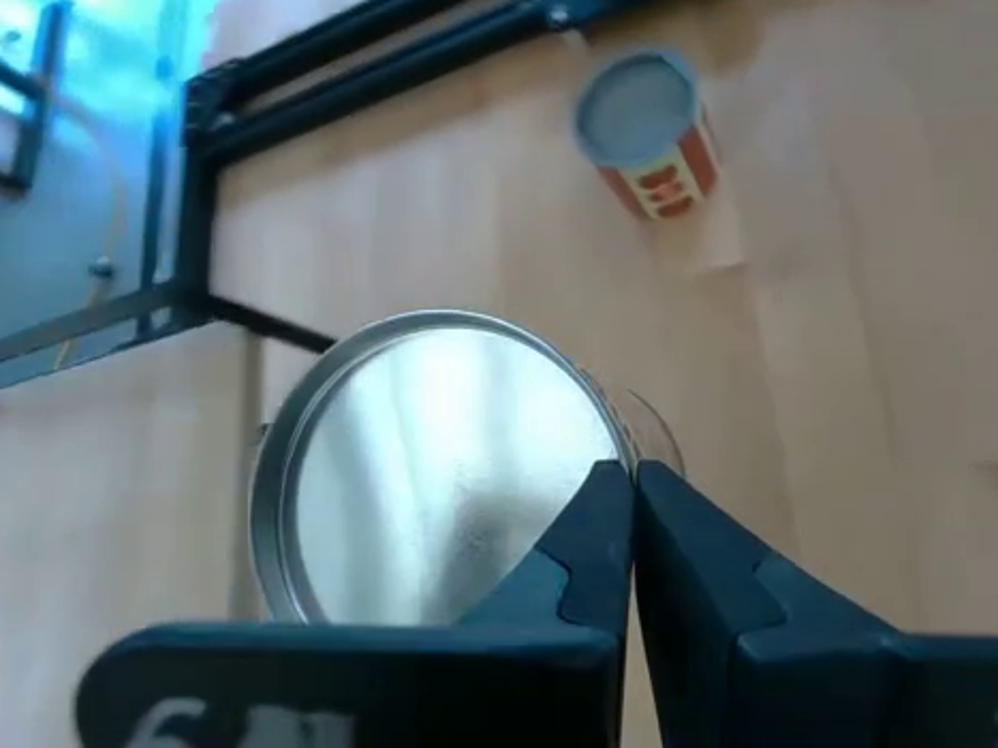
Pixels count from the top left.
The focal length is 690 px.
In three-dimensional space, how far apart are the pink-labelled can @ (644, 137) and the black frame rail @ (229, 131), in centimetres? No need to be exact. 36 centimetres
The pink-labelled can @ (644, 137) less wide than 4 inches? yes
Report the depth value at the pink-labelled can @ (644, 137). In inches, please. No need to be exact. 13 inches
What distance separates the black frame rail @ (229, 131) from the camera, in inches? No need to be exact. 21 inches
